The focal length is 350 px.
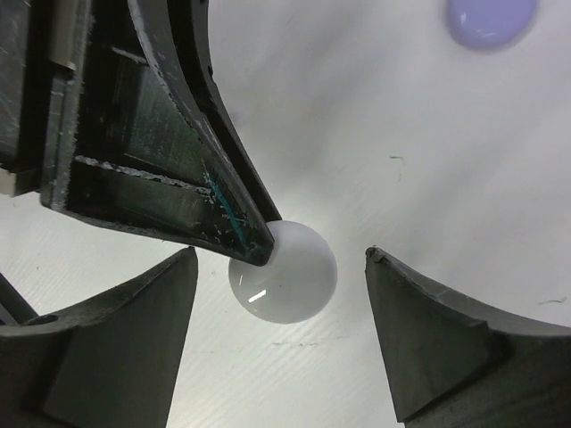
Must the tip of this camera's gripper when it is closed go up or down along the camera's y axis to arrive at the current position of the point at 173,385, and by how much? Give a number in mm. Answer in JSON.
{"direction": "down", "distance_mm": 41}

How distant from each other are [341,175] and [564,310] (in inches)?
6.60

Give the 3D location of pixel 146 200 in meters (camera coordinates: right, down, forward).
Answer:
(-0.053, -0.006, 0.134)

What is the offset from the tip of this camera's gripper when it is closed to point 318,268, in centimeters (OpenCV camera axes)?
(1.6, 0.6, 0.2)

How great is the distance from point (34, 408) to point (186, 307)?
0.08 metres

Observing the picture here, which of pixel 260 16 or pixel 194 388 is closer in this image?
pixel 260 16

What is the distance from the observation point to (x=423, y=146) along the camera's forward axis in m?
0.23

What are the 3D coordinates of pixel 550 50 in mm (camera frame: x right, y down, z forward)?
(163, -101, 211)

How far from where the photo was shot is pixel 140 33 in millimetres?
103

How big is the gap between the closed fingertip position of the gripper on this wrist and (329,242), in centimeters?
10.5

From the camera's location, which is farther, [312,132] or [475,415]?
[312,132]

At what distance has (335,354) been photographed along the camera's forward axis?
0.26m

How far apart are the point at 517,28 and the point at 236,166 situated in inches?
7.23

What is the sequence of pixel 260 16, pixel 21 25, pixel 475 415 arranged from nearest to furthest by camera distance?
pixel 475 415 < pixel 21 25 < pixel 260 16

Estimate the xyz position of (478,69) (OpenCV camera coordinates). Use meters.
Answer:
(0.123, -0.093, 0.220)

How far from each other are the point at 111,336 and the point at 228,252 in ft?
0.22

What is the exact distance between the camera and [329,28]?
23.7 cm

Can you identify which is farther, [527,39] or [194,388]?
[194,388]

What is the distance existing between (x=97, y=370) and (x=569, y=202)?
0.26m

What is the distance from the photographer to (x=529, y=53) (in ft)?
0.70

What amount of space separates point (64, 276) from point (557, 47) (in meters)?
0.40

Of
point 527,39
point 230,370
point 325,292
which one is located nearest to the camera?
point 325,292

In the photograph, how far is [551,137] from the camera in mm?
215

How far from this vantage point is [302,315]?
0.509 ft

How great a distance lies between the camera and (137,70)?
0.382 feet

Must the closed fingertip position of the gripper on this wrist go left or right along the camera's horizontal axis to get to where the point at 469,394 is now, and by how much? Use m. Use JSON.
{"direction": "right", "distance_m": 0.038}

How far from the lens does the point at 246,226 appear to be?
135mm
